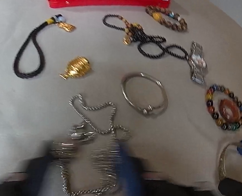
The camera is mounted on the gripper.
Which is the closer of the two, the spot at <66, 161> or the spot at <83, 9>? the spot at <66, 161>
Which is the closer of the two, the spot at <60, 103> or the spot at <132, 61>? the spot at <60, 103>
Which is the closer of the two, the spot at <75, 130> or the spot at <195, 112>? the spot at <75, 130>
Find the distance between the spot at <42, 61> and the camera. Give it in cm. 16.1 cm
